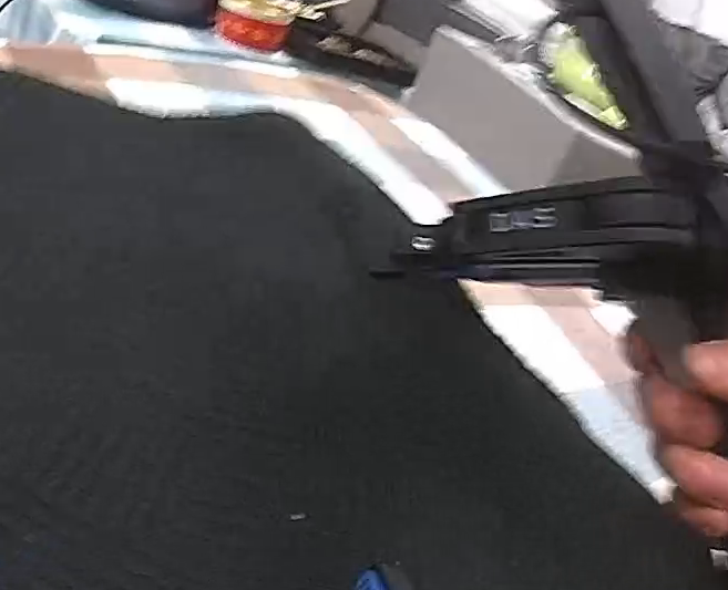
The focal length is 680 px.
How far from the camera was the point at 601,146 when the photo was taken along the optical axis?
2.935 ft

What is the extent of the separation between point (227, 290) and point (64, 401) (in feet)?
0.321

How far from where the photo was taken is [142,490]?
0.615 feet

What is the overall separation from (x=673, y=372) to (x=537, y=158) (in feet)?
2.640

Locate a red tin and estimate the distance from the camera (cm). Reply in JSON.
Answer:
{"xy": [256, 22], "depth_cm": 114.2}

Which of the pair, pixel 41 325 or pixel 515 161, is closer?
pixel 41 325

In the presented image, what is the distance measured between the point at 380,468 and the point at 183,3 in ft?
3.646

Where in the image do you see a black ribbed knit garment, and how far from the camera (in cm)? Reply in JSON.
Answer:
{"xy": [149, 385], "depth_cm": 22.5}

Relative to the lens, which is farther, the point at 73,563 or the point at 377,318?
the point at 377,318

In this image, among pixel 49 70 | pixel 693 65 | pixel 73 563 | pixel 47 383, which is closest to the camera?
pixel 73 563

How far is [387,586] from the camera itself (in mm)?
109

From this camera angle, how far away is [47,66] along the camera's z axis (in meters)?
0.486

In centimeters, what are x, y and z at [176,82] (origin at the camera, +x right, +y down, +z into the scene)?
(-14.9, -18.4, 55.3)

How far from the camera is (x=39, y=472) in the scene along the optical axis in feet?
0.579

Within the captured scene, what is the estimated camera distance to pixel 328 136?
0.580 metres

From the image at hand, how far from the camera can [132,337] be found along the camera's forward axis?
0.242 m

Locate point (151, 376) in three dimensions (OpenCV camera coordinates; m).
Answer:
(-0.073, 0.028, 0.229)

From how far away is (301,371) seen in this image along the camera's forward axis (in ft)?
0.861

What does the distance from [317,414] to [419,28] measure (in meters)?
2.947
